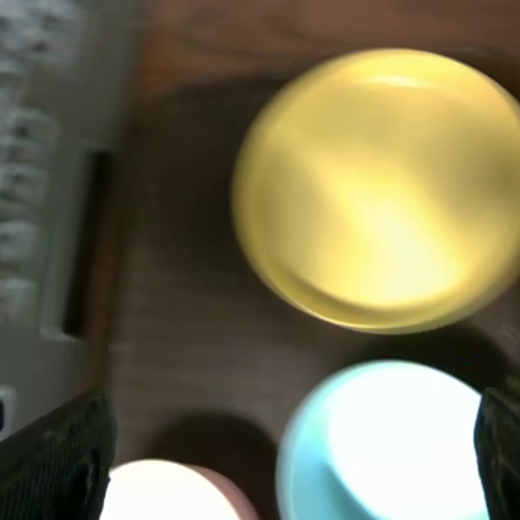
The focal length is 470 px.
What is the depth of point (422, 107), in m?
0.32
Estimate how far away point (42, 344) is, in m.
0.32
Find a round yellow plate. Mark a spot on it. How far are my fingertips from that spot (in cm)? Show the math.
Where the fingertips would meet: at (288, 429), depth: about 9.5 cm
Round yellow plate: at (390, 189), depth: about 30.9 cm
Forward = object depth - fingertip depth = 30.9 - 9.5 = 21.4 cm
Right of the fingertips: about 6.7 cm
Down from the fingertips: about -7.9 cm
Straight-line distance = sqrt(forward^2 + right^2 + down^2) = sqrt(21.4^2 + 6.7^2 + (-7.9)^2) = 23.8 cm
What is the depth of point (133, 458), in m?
0.32
